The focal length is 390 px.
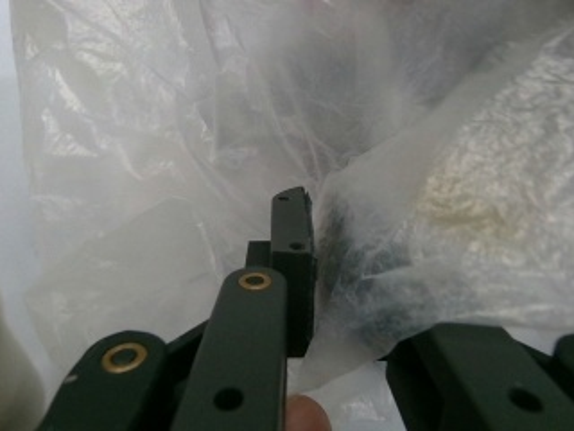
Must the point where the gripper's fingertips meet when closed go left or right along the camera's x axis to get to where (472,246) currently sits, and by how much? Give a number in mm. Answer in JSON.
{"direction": "right", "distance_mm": 24}

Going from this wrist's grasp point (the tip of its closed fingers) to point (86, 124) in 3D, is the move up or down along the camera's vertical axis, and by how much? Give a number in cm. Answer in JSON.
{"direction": "up", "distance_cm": 4.3}

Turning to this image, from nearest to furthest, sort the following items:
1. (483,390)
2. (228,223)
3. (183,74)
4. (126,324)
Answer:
(483,390), (126,324), (228,223), (183,74)

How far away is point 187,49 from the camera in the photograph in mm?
161

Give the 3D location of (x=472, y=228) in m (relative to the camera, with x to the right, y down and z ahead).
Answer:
(0.032, 0.002, 0.067)

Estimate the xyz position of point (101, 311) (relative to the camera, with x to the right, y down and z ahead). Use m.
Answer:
(-0.054, 0.028, 0.111)

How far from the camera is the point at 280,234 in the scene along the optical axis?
85 millimetres

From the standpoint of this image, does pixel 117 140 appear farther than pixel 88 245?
Yes

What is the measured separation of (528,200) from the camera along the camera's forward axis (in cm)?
6.5

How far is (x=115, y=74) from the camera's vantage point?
6.30 inches

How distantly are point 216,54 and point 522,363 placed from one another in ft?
0.488

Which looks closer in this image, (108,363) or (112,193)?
(108,363)

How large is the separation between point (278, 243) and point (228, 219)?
0.060 m

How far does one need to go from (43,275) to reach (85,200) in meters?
0.031

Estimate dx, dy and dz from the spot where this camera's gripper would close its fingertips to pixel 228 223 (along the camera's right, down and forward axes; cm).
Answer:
(-2.8, -0.5, 2.4)

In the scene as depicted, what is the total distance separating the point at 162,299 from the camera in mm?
119

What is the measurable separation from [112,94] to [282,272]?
12.3cm

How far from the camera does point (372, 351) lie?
0.072 m

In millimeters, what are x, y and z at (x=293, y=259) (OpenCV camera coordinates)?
(1, 9, 79)

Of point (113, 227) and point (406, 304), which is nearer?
point (406, 304)

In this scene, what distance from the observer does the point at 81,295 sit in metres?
0.112

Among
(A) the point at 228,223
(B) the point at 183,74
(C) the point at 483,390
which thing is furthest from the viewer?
(B) the point at 183,74

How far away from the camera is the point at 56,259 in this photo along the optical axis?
0.118 metres

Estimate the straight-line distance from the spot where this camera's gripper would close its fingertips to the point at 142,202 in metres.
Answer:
0.066

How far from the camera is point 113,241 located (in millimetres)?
126
